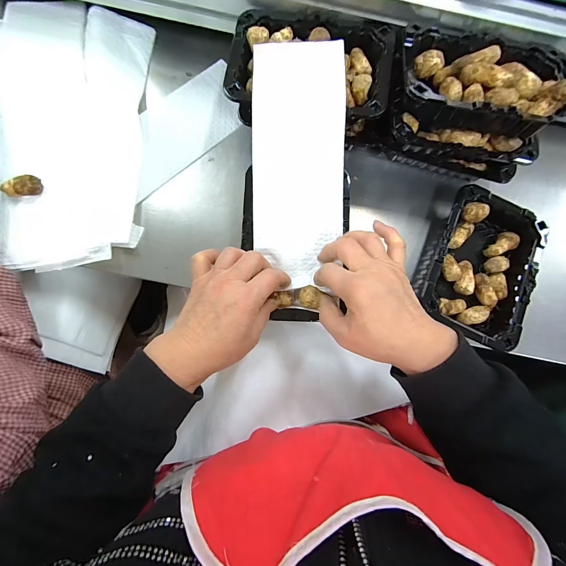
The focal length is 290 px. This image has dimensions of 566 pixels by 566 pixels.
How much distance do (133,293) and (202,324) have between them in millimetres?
297

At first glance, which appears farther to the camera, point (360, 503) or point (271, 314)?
point (271, 314)

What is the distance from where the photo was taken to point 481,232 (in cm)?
40.3

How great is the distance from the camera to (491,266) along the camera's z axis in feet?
1.258

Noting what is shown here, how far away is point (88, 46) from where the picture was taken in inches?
15.86

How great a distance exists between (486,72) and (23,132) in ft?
1.815

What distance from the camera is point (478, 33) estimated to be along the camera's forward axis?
1.103 ft

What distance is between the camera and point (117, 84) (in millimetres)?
403

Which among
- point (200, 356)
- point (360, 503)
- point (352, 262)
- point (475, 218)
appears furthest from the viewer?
point (475, 218)

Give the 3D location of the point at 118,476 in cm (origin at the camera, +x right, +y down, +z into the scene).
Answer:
(-12.9, 15.2, 23.1)

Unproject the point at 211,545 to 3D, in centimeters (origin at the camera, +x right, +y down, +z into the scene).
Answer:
(-3.7, 13.8, 15.4)

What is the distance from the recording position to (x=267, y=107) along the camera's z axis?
1.085ft

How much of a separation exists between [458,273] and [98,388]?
41.2 cm

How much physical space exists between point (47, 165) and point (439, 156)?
0.503m

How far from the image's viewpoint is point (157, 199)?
1.267 feet

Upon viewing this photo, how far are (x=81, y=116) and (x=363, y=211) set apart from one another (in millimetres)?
396

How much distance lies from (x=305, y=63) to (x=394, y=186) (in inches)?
7.57

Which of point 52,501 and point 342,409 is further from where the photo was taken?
point 342,409

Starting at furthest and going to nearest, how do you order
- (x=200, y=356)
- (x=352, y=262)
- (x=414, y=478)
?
1. (x=352, y=262)
2. (x=200, y=356)
3. (x=414, y=478)

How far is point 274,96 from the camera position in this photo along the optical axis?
0.332 metres

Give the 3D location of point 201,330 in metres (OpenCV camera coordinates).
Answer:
(-0.073, 0.043, 0.263)

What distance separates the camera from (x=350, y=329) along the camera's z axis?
0.265 metres

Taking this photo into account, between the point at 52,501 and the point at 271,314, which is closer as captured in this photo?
the point at 52,501
